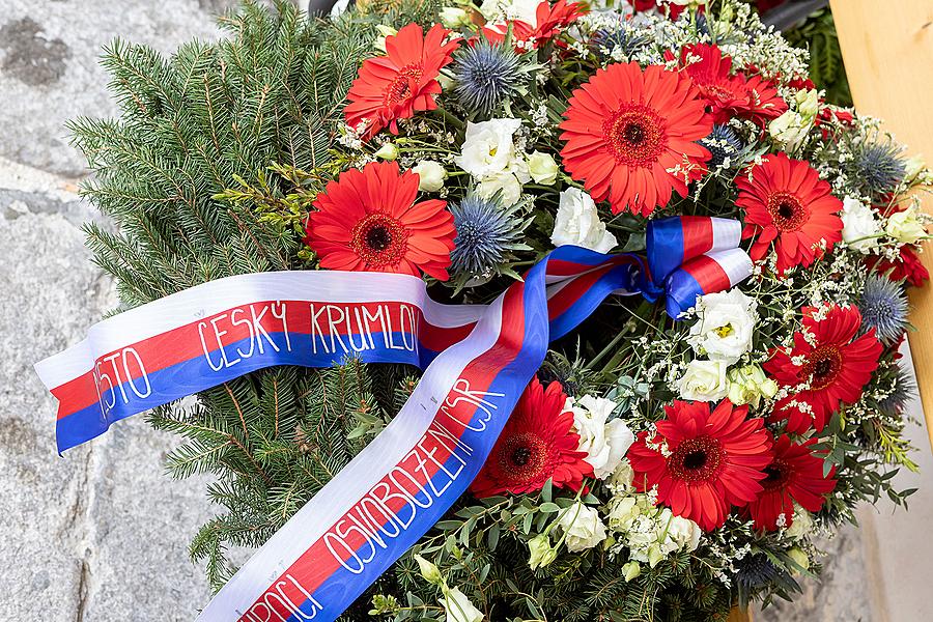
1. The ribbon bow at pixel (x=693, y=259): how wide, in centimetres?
7.9 cm
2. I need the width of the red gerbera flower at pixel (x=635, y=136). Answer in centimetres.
10.6 cm
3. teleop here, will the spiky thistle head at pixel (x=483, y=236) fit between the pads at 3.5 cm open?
nope
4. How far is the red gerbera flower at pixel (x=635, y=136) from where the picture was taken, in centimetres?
87.4 cm
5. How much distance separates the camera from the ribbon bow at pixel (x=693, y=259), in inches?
36.0 in
